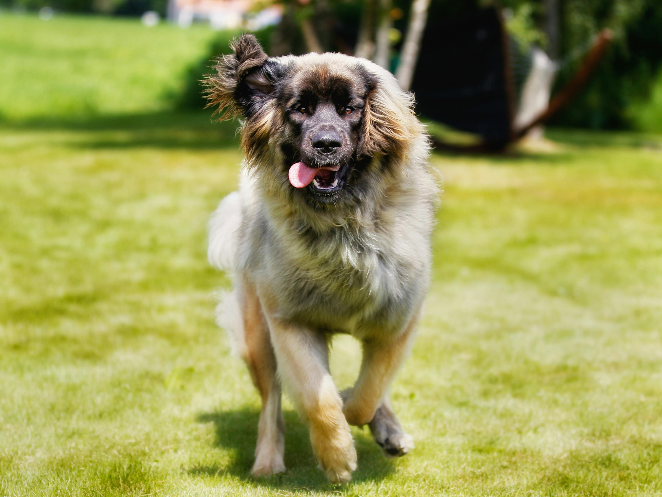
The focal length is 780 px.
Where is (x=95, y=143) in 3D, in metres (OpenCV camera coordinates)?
(-5.03, -2.23, 16.67)

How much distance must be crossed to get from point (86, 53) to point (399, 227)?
30908 millimetres

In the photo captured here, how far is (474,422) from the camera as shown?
17.5ft

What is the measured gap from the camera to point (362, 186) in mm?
4037

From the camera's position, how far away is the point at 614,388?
19.4 feet

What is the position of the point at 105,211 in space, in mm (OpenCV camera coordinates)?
(-3295, -541, 11391)

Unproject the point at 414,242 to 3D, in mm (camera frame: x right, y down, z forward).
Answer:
(441, -30, 4157)

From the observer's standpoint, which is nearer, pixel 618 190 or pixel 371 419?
pixel 371 419

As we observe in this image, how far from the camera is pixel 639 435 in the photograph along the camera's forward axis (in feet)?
16.3

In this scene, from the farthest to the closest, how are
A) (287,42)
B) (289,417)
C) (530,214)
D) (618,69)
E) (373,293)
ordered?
(618,69), (287,42), (530,214), (289,417), (373,293)

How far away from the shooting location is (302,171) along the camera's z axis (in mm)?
3897

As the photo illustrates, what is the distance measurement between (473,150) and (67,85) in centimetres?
1599

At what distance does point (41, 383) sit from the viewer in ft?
19.0

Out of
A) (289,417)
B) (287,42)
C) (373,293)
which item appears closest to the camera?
(373,293)

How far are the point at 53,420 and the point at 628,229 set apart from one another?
910 cm

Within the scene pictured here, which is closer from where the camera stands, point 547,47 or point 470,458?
point 470,458

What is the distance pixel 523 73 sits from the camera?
18012 mm

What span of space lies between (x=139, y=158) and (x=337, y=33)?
610 cm

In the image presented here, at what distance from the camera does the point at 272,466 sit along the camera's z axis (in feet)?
14.8

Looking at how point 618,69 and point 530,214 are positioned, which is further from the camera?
point 618,69

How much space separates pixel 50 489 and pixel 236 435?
4.49 feet

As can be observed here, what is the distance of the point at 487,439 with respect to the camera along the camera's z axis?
5006mm

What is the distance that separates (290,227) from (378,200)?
0.48 m
